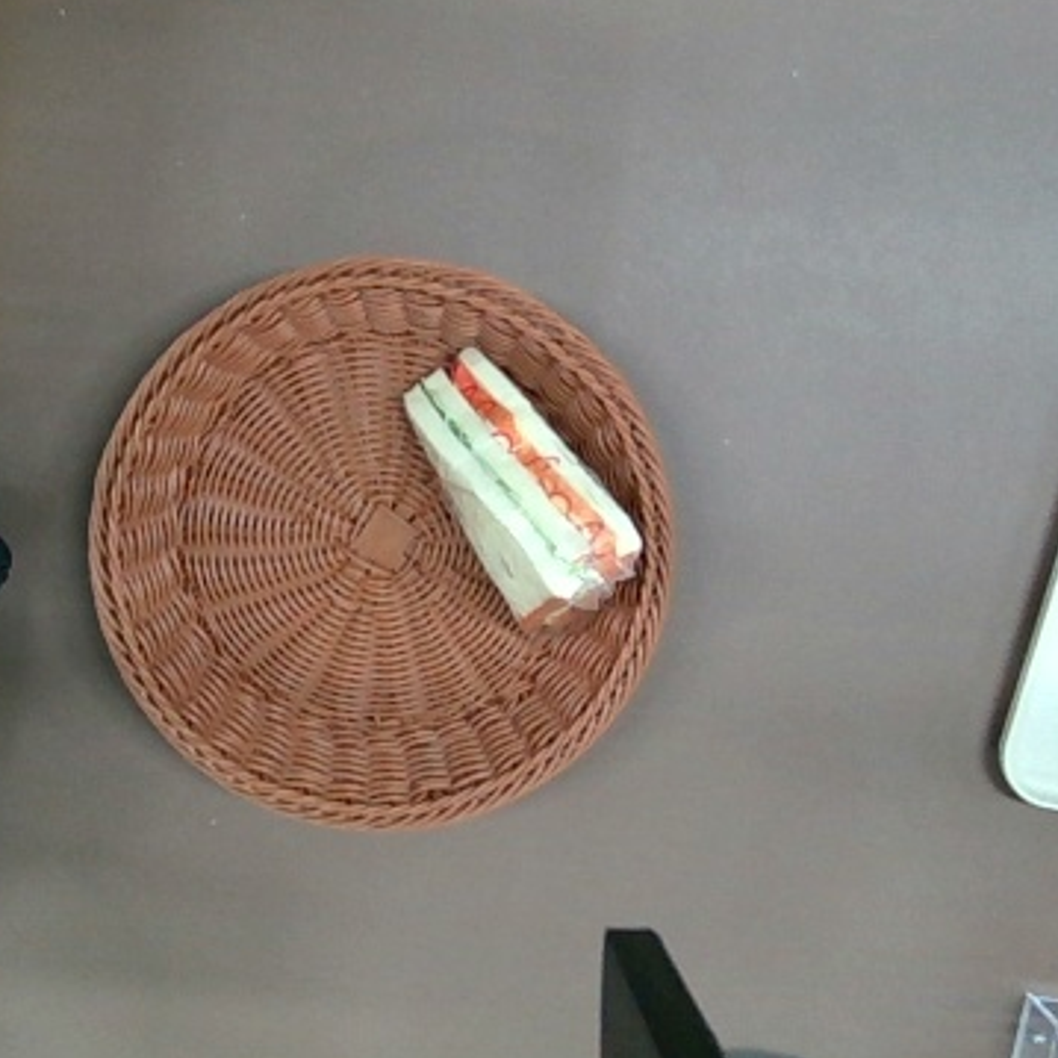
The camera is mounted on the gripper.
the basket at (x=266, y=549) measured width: 29.2 cm.
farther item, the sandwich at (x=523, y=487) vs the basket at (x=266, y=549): The basket.
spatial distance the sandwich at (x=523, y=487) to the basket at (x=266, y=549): 15.6 cm.
